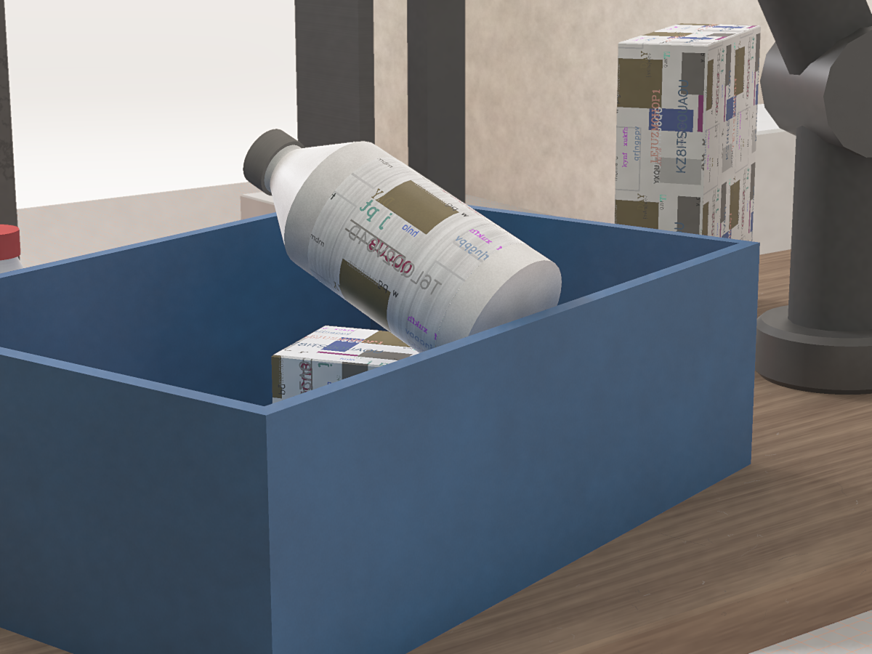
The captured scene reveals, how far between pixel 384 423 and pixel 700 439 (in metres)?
0.265

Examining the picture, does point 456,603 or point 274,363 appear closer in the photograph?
point 456,603

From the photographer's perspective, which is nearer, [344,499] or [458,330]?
[344,499]

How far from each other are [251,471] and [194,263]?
0.331 m

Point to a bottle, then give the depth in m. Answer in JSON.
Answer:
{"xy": [397, 241], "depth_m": 0.811}

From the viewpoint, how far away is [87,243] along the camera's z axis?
518.0cm

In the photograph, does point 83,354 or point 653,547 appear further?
point 83,354

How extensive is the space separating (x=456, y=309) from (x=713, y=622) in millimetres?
175

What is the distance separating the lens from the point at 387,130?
6258 mm

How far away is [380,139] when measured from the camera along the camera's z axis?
630.3 centimetres

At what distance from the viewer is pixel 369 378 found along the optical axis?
692 millimetres

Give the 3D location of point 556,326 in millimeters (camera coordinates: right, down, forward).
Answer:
(53, 0, 795)

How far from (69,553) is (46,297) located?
0.651 feet

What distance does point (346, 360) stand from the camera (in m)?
0.869

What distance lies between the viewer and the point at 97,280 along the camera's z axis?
916 millimetres

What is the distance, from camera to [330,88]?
357.3 cm

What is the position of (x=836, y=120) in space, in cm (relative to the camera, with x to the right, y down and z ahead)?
(23.2, -11.9, 105.6)

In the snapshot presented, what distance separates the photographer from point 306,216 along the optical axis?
0.835m
